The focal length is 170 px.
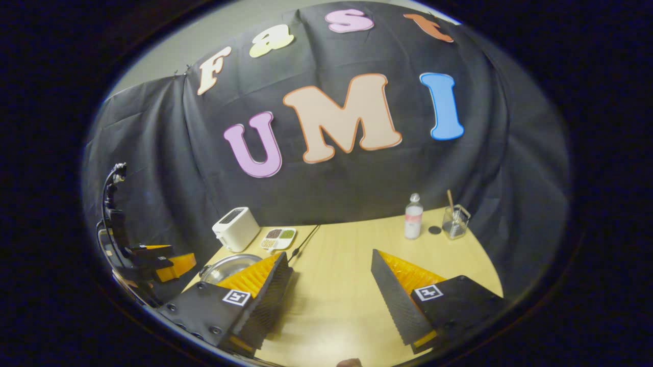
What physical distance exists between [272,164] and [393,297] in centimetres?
64.4

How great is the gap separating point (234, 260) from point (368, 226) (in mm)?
560

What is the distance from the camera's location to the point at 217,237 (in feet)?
1.964

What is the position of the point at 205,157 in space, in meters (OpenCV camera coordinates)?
(-0.591, -0.168, 0.628)

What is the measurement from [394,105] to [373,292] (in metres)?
0.675

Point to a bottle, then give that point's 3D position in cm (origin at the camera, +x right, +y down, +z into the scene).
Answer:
[413,216], at (28.7, 10.8, 47.9)

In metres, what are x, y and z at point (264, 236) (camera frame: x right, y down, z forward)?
(-0.320, 0.281, 0.757)

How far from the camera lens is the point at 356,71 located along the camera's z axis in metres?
0.421

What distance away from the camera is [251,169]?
0.654 m

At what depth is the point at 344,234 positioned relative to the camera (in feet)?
2.159

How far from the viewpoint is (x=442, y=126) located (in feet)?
1.530

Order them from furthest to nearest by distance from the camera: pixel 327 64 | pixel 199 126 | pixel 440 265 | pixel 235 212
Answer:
pixel 235 212, pixel 199 126, pixel 327 64, pixel 440 265

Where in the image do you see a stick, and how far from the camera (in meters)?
[455,220], 0.434 meters

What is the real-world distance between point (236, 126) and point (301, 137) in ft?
0.928

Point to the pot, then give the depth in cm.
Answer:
[227,264], 44.7 cm

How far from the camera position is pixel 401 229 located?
0.591 metres

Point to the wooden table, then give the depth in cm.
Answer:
[347,285], 40.8 cm

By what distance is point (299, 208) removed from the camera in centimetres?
73.2

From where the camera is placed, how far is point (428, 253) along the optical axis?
0.429 m

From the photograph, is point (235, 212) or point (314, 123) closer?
point (314, 123)

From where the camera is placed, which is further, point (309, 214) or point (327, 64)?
point (309, 214)
